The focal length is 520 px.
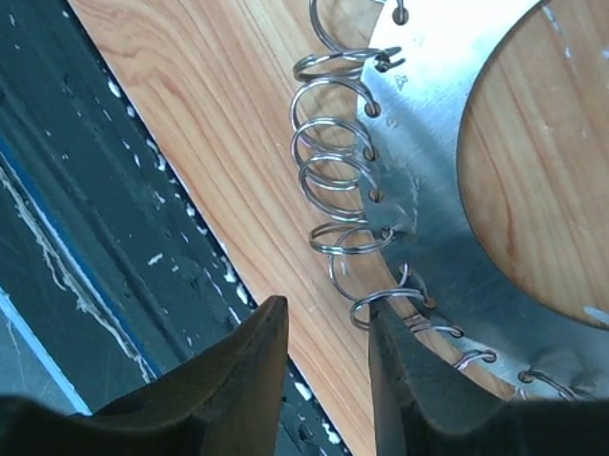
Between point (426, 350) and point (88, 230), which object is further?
point (88, 230)

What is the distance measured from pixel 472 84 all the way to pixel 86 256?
0.515ft

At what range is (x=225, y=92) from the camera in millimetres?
155

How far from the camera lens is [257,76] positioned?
0.149 m

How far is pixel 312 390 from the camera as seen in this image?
0.186m

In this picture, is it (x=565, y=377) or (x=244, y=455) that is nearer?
(x=244, y=455)

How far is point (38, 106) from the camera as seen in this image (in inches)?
7.52

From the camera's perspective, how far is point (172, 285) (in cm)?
19.6

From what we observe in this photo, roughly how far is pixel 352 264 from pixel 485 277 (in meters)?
0.040

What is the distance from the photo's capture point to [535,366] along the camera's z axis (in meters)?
0.141

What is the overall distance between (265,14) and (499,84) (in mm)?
64

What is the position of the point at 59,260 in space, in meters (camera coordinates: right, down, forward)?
(-0.096, 0.013, 0.214)

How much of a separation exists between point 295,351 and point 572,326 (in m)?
0.091

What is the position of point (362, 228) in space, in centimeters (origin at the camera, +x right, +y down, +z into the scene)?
(1.7, 0.0, 15.1)

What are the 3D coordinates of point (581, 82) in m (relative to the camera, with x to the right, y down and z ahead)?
(0.062, -0.033, 0.113)

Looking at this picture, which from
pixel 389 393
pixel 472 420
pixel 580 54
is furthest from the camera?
pixel 580 54

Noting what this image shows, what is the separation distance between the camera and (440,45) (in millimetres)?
121

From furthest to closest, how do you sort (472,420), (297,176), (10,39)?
(10,39) > (297,176) > (472,420)

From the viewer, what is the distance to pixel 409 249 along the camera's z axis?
145 millimetres

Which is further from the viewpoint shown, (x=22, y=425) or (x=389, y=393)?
(x=389, y=393)

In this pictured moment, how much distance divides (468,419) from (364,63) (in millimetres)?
93

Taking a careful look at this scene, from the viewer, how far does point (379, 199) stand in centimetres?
14.4

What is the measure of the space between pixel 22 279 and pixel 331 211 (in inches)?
5.89
